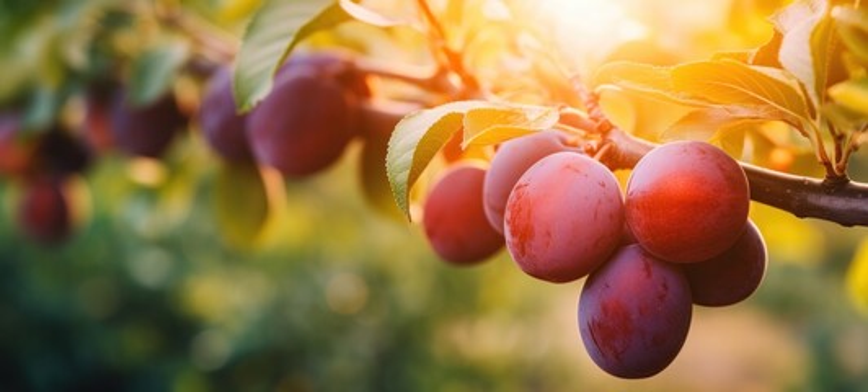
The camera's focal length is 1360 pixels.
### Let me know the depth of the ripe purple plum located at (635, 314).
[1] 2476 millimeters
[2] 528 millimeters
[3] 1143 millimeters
[2]

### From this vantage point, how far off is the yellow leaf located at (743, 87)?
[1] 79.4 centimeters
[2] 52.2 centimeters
[2]

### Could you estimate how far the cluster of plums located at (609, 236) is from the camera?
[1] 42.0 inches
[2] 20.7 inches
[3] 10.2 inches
[2]

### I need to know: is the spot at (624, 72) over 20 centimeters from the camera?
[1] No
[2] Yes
[2]

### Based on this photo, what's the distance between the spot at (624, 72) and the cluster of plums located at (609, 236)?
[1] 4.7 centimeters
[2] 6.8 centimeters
[2]

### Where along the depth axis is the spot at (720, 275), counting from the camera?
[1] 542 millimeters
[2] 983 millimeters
[1]

